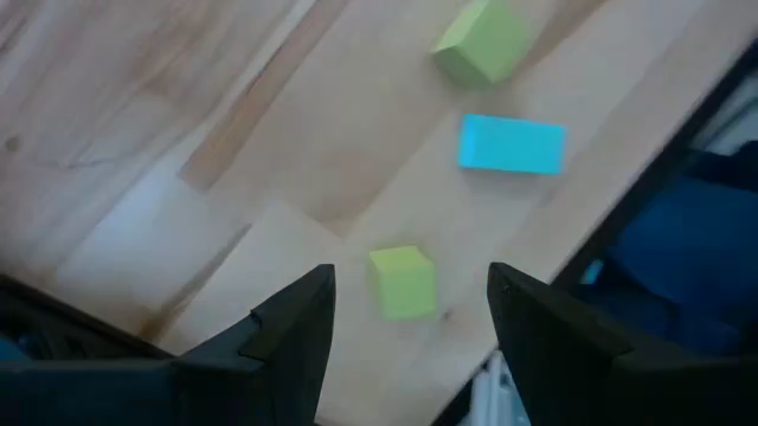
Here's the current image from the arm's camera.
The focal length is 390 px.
1. What left-right and up-down translation of the end effector aligns it with the teal bar, leaving depth alone, in centimeters?
6.2 centimetres to the right, then 2.0 centimetres up
2. does the light green cube fall within 20 centimetres of gripper tips
Yes or no?
Yes
3. Estimate how much forward motion is left before the fingertips come level with the teal bar. Use centimeters.
11.8 centimetres
